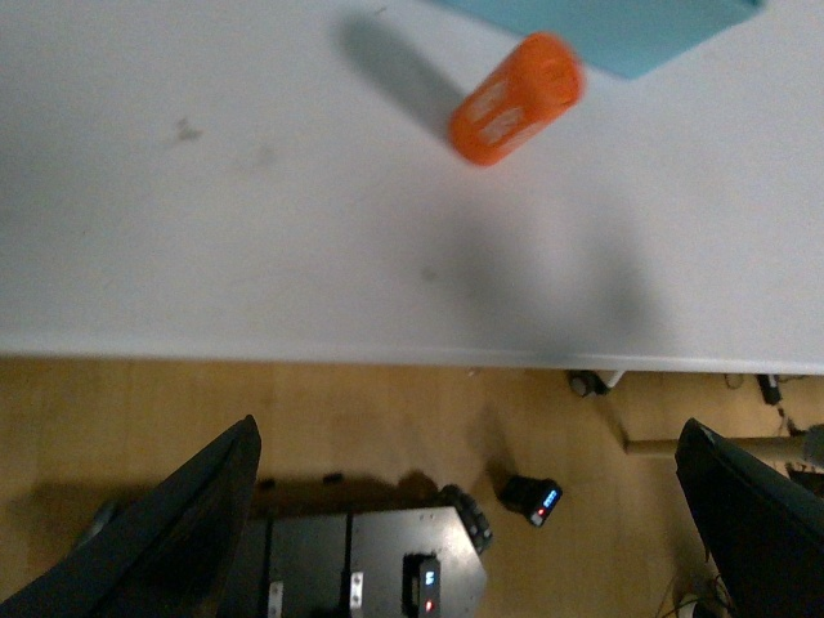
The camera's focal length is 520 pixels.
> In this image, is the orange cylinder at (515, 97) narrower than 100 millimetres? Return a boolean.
True
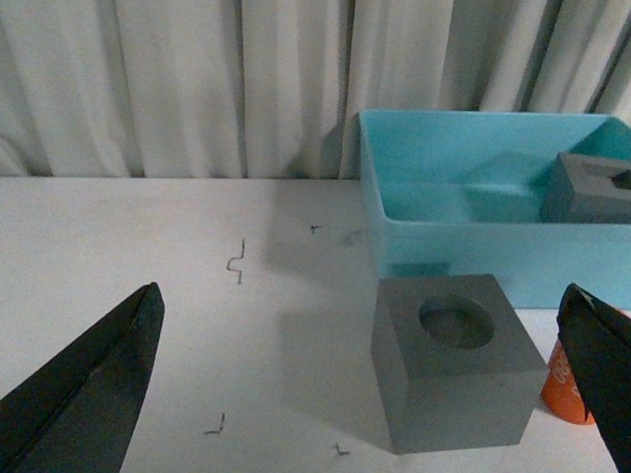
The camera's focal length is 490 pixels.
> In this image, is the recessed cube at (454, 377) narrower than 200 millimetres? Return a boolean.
True
